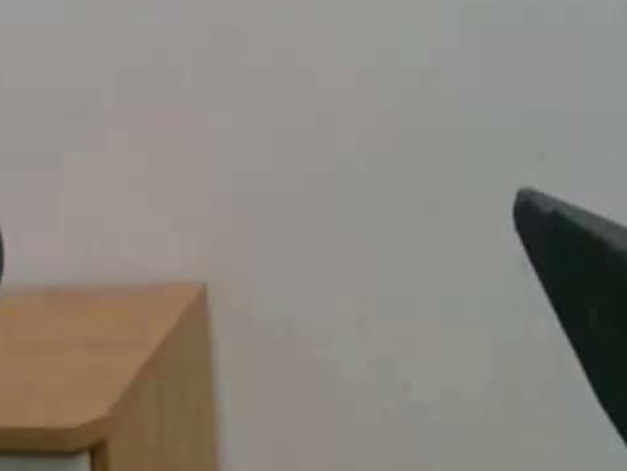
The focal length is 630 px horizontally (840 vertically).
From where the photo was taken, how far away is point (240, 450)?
757 mm

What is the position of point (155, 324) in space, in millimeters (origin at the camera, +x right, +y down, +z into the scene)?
(-151, 64, 595)

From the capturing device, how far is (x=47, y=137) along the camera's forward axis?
71.5cm

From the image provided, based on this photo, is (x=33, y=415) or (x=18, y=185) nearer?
(x=33, y=415)

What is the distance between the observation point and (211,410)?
2.370ft

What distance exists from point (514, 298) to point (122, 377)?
432 millimetres

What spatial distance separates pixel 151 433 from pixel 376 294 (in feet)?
1.00

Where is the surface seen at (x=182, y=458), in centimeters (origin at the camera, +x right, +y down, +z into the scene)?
(-12.3, 15.6, 59.2)

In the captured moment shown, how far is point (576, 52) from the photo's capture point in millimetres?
680

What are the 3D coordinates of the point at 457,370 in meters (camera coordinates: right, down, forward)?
(0.152, 0.108, 0.733)

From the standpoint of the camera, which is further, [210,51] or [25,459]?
[210,51]

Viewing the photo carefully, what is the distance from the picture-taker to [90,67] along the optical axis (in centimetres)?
70.1

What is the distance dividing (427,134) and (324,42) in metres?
0.13

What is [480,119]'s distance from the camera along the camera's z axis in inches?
27.28

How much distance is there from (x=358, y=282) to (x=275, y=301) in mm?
94

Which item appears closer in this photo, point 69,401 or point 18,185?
point 69,401

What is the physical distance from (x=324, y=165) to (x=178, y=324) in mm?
211

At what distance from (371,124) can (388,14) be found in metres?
0.09

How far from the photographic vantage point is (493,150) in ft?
2.29

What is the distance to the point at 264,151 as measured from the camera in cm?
70.6

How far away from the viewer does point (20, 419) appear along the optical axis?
413 mm
